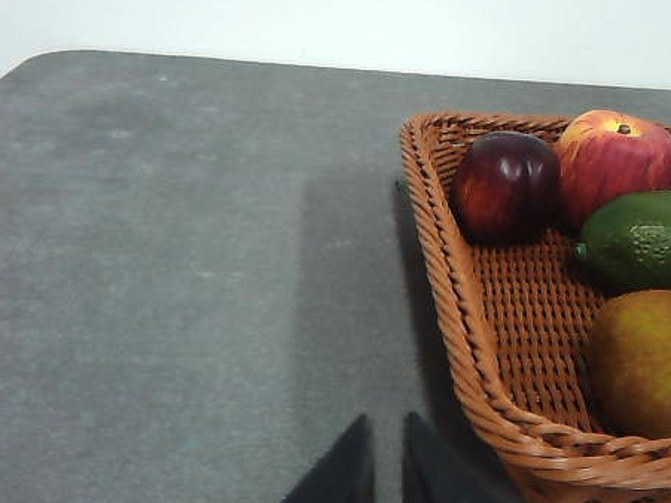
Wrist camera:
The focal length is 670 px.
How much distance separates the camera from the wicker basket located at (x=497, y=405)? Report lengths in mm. approx. 203 millimeters
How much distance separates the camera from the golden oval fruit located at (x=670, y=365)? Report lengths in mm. approx. 242 millimeters
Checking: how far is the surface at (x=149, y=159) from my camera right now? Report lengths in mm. approx. 493 millimeters
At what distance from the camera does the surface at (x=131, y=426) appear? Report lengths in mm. approx. 276 millimeters
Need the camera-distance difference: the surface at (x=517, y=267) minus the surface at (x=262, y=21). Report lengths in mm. approx. -314 millimeters
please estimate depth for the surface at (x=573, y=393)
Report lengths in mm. approx. 289 millimeters
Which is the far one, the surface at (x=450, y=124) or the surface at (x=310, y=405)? the surface at (x=450, y=124)
